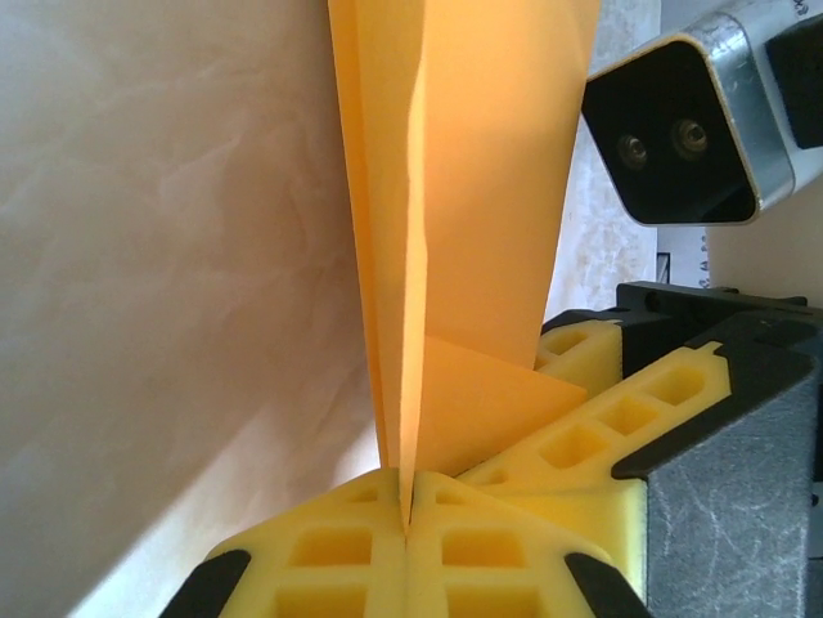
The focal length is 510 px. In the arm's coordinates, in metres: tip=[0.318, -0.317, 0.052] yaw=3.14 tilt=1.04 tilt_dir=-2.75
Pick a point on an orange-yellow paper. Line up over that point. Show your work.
Orange-yellow paper: pixel (461, 90)
Spot straight below the gripper: (271, 455)
Error right in the image ≈ 0.022 m
Error up in the image ≈ 0.079 m
Image right, in the arm's axes = (cos(yaw), sin(yaw)) = (cos(3.14), sin(3.14)) = (-1.000, 0.002)
Image up, in the arm's axes = (-sin(yaw), cos(yaw)) = (-0.002, -1.000)
Move = error right * image right + error up * image up = 0.022 * (-1.000, 0.002) + 0.079 * (-0.002, -1.000) = (-0.022, -0.079) m
New position = tip + move = (0.318, -0.317) + (-0.022, -0.079) = (0.296, -0.396) m
Distance to move = sqrt((-0.022)^2 + (-0.079)^2) = 0.082 m
Lined up already (within 0.02 m)? 0.082 >= 0.02, so no
